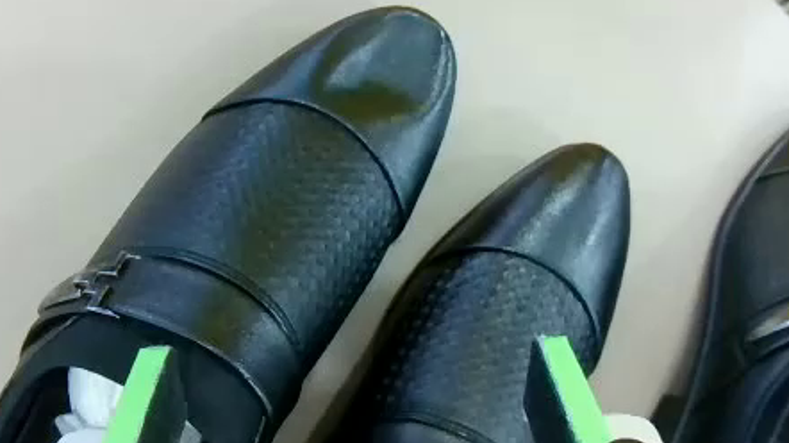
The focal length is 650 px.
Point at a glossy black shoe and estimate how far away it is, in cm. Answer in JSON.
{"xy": [243, 252], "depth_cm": 19.2}
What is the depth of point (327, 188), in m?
0.21
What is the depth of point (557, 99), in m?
0.29
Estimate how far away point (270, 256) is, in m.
0.19
